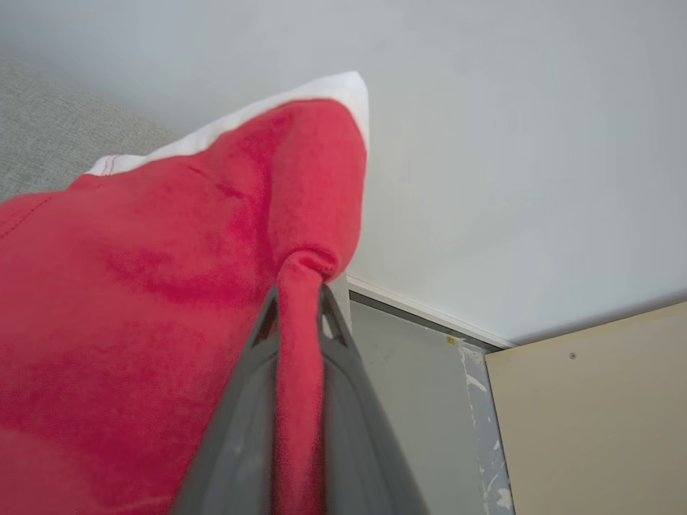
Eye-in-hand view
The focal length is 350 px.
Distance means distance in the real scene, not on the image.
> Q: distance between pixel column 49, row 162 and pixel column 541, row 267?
23.6 inches
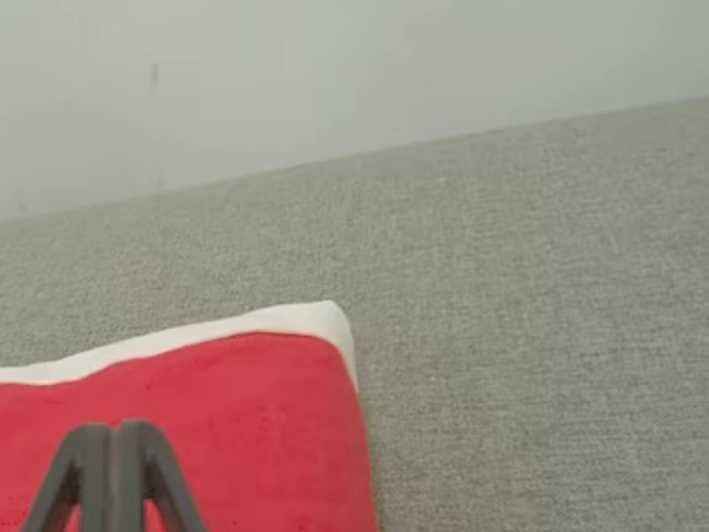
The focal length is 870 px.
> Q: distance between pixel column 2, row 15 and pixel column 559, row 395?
16.8 inches
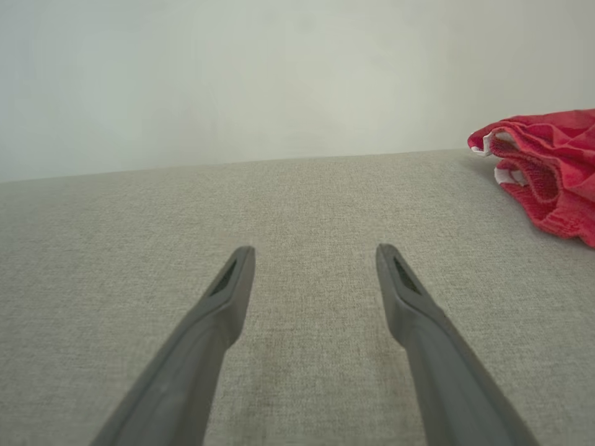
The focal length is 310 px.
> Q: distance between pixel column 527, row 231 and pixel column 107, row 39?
22.8 inches
